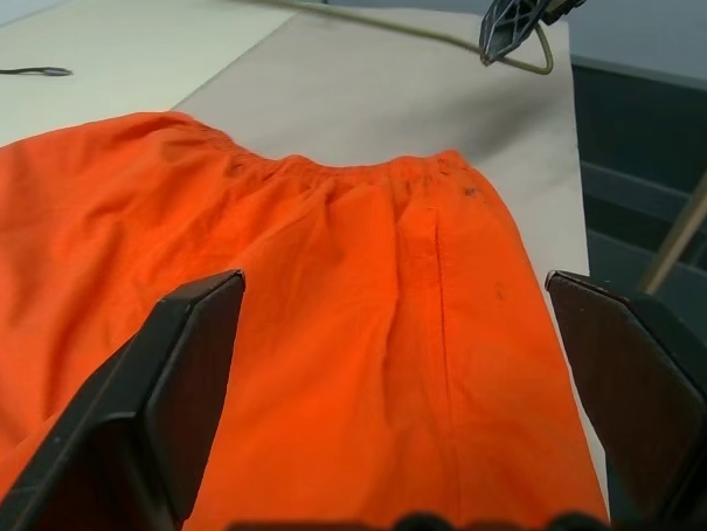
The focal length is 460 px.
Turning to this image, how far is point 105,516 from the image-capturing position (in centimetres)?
6.0

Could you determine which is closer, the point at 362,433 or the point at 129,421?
the point at 129,421

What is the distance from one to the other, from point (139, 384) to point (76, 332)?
196mm

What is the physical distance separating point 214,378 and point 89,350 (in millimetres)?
172

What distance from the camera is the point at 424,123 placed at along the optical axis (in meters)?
0.417

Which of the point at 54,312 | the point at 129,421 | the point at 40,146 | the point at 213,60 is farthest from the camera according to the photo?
the point at 213,60

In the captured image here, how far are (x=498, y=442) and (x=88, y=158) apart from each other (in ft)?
1.035

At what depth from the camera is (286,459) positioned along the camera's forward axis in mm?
182

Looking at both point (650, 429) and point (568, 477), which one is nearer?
point (650, 429)

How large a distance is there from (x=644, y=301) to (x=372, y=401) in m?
0.134

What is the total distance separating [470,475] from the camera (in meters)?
0.184

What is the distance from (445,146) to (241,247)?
0.207m

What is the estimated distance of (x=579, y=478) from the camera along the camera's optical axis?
182 millimetres

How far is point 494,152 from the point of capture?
1.244ft

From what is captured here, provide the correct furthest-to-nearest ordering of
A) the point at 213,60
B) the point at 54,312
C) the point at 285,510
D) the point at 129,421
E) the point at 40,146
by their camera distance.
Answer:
1. the point at 213,60
2. the point at 40,146
3. the point at 54,312
4. the point at 285,510
5. the point at 129,421

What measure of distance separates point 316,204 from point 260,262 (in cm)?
5.1

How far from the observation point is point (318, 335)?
217 mm

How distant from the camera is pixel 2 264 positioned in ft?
0.809

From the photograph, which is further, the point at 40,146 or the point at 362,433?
the point at 40,146

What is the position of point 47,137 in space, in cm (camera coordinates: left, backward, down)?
(21.6, -32.4, -9.1)

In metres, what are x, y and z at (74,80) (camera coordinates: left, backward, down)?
(0.301, -0.493, -0.200)

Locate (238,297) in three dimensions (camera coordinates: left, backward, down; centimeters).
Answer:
(2.4, -9.9, 0.7)

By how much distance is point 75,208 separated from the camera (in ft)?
0.963
